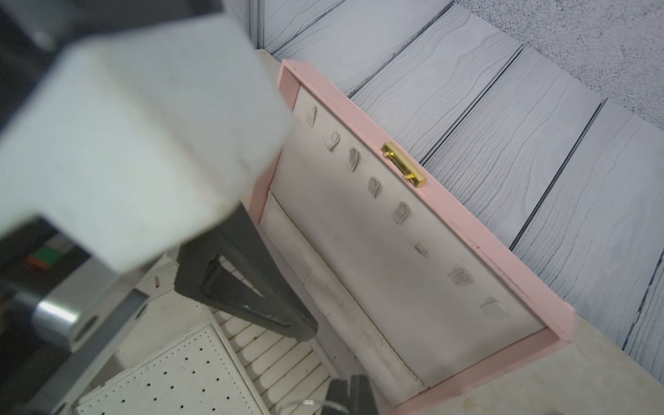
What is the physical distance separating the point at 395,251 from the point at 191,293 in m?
0.14

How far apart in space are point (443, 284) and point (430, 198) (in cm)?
6.0

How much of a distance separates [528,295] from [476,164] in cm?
36.8

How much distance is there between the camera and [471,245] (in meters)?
0.15

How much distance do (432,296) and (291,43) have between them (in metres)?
0.59

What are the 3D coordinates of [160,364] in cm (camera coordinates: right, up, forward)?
(-17.3, -14.9, 27.5)

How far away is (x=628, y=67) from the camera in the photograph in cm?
33.7

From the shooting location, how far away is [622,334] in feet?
1.29

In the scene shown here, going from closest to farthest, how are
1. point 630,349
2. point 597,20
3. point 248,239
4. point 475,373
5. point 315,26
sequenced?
1. point 248,239
2. point 475,373
3. point 597,20
4. point 630,349
5. point 315,26

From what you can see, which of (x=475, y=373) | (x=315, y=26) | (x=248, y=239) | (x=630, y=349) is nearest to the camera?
(x=248, y=239)

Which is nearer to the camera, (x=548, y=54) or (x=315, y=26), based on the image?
(x=548, y=54)

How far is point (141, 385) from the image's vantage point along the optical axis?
262 millimetres

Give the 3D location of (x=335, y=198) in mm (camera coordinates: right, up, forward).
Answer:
(3, 6, 230)

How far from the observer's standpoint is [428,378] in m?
0.23

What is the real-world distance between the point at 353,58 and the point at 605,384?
64.3cm

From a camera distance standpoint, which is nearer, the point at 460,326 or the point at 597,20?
the point at 460,326

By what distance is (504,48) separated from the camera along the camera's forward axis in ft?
1.32

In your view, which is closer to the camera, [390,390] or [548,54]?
[390,390]

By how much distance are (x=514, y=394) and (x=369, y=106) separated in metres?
0.49

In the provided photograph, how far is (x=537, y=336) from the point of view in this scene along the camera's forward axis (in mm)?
143

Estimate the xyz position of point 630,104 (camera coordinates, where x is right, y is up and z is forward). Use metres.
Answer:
(0.387, 0.124, 0.344)

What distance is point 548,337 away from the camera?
0.452 ft

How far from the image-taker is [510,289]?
5.84 inches
